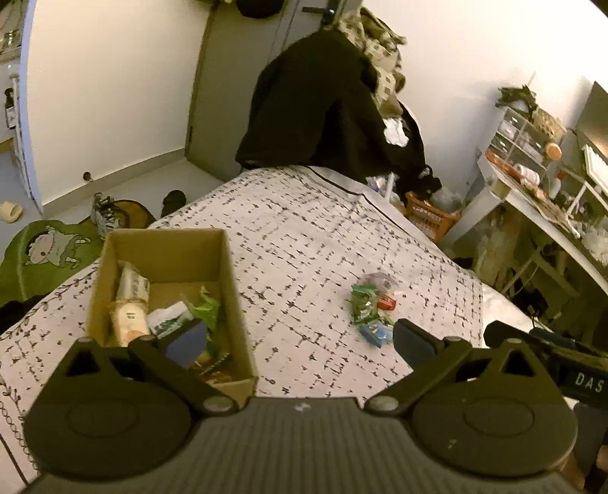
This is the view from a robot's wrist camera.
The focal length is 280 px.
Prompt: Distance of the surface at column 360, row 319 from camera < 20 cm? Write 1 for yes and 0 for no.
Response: 0

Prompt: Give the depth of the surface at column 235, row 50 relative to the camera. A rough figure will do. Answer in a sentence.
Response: In this image, the depth of the surface at column 235, row 50 is roughly 109 cm.

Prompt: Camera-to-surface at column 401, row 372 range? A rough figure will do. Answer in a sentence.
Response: The surface at column 401, row 372 lies at roughly 35 cm from the camera.

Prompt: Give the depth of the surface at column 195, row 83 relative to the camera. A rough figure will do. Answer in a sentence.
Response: The surface at column 195, row 83 has a depth from the camera of 127 cm.

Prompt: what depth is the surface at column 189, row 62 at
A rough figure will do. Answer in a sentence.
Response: The surface at column 189, row 62 has a depth from the camera of 115 cm.

